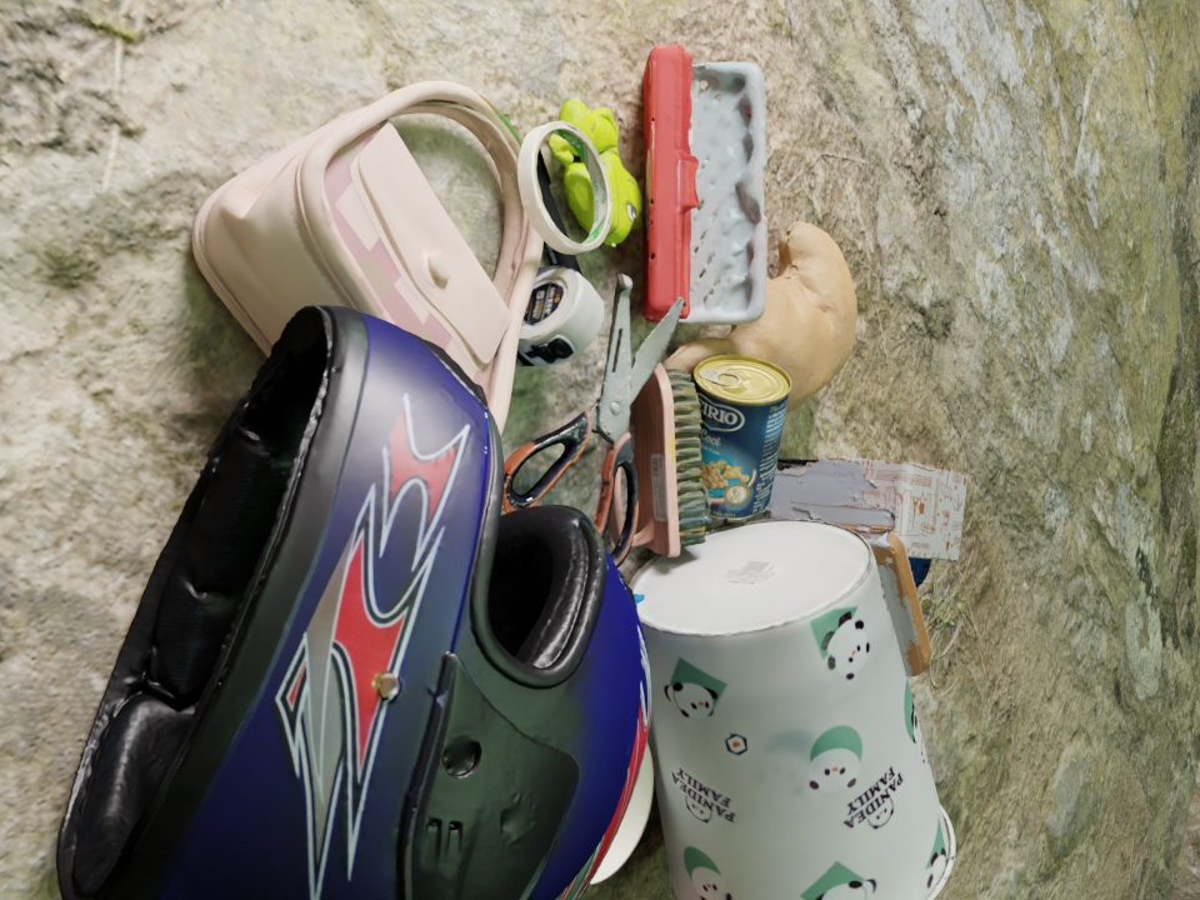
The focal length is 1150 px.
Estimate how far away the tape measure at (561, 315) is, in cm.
76.5
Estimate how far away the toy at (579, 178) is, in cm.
81.8
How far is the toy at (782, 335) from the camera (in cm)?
97.3
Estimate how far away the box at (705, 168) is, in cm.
86.4
